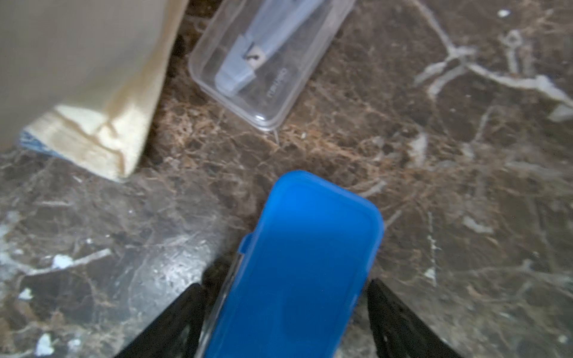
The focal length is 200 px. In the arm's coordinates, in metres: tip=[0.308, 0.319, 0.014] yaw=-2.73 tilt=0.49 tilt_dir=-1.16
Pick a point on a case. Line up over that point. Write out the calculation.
Case: pixel (259, 50)
Where the gripper would land: (286, 289)
Gap right in the picture ≈ -0.013 m
Gap up in the picture ≈ 0.103 m
Picture right, in the arm's axes = (cos(yaw), sin(yaw)) = (cos(-2.73), sin(-2.73)) = (-0.916, -0.400)
Picture up, in the arm's axes = (-sin(yaw), cos(yaw)) = (0.400, -0.916)
Move = gap right × picture right + gap up × picture up = -0.013 × (-0.916, -0.400) + 0.103 × (0.400, -0.916) = (0.053, -0.089) m
Goal = tip + move = (0.308, 0.319) + (0.053, -0.089) = (0.361, 0.230) m
Length of the move = √(0.053² + (-0.089)²) = 0.104 m
Lined up already (within 0.02 m)? 0.104 ≥ 0.02, so no
